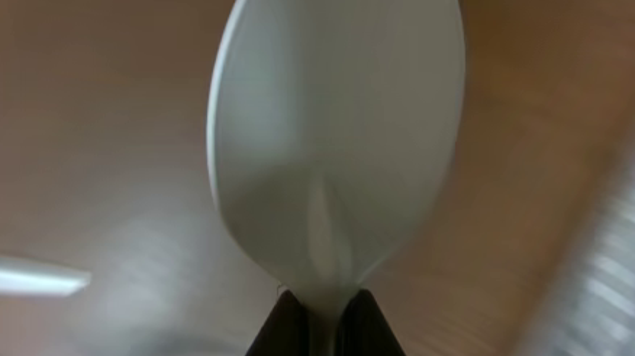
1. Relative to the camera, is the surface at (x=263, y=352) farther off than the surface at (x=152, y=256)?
nope
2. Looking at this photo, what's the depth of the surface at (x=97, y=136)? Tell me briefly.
Estimated at 251 millimeters.
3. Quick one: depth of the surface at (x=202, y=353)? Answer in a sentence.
It's about 274 millimeters away.
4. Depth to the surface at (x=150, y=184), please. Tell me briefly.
Looks like 257 millimeters.
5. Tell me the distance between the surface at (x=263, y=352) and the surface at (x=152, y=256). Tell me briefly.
Looks like 212 millimeters.
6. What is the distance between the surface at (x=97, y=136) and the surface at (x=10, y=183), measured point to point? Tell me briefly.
51 millimeters or so.
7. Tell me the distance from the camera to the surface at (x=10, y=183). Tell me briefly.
About 249 millimeters from the camera.
